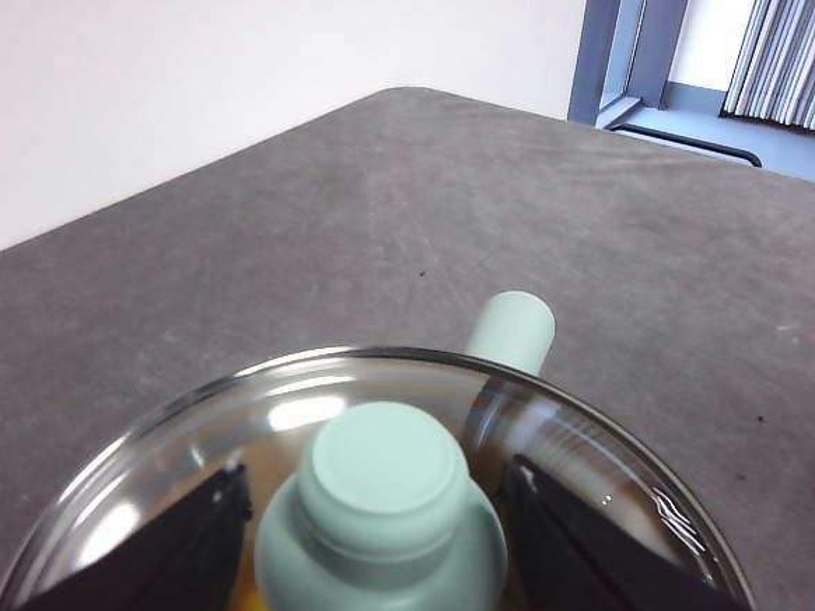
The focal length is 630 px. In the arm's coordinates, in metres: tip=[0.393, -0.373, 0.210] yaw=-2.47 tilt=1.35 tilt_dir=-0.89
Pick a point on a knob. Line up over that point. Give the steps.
Knob: at (381, 541)
Going straight down, the gripper lands at: (382, 478)
Gap right in the image ≈ 0.000 m
Gap up in the image ≈ -0.027 m
Image right, in the arm's axes = (cos(yaw), sin(yaw)) = (cos(-2.47), sin(-2.47)) = (-0.783, -0.622)
Image up, in the arm's axes = (-sin(yaw), cos(yaw)) = (0.622, -0.783)
Move = gap right × image right + gap up × image up = 0.000 × (-0.783, -0.622) + (-0.027) × (0.622, -0.783) = (-0.017, 0.021) m
Goal = tip + move = (0.393, -0.373) + (-0.017, 0.021) = (0.376, -0.352) m
Length of the move = √((-0.017)² + 0.021²) = 0.027 m
Lined up to begin with (within 0.02 m)? 0.027 ≥ 0.02, so no
